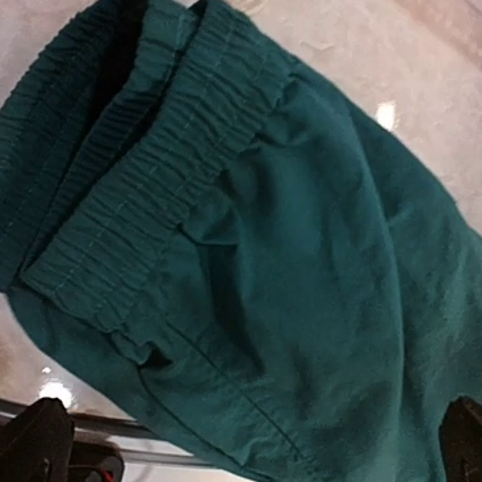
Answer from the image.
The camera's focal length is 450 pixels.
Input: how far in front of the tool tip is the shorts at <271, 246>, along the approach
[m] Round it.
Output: 0.13
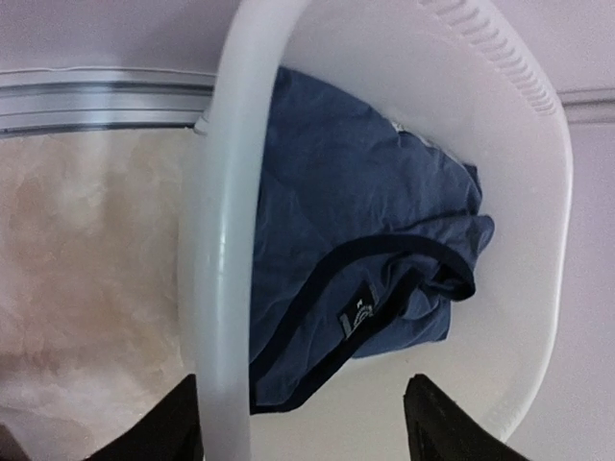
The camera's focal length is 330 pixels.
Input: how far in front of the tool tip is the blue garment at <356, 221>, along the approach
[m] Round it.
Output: 0.16
